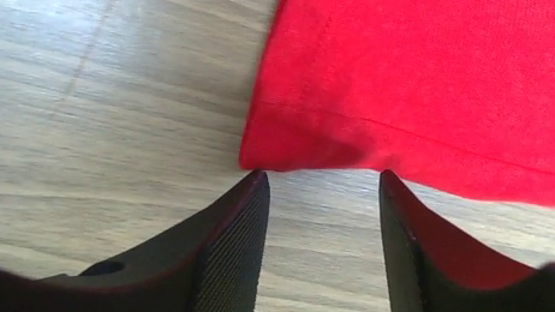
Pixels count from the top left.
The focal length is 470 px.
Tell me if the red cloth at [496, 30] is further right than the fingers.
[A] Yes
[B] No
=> [A]
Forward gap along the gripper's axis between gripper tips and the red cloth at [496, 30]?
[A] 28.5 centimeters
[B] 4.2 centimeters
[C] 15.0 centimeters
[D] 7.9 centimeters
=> [B]
